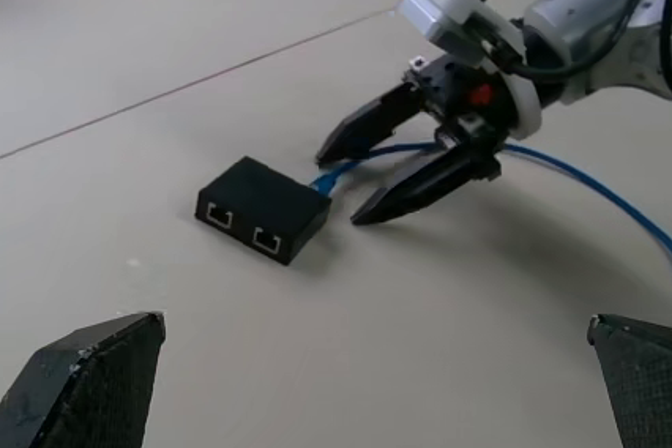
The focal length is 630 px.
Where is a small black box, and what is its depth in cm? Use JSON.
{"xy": [267, 210], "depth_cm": 31.3}
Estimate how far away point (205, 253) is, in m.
0.306
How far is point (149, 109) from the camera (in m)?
0.378
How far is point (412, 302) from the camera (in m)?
0.317
